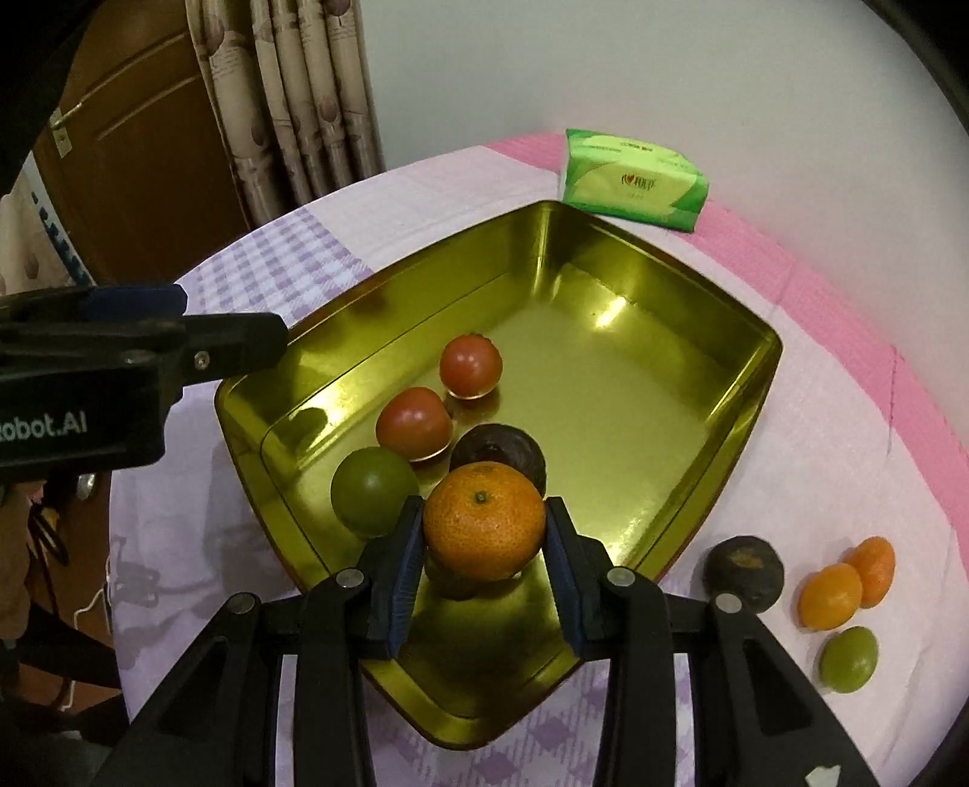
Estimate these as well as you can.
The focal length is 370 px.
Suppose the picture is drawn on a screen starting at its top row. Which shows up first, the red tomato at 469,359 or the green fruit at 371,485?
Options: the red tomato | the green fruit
the red tomato

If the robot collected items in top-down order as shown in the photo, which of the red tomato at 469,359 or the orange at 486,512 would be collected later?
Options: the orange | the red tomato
the orange

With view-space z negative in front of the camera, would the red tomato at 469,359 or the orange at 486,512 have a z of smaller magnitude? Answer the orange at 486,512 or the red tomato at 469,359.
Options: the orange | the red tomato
the orange

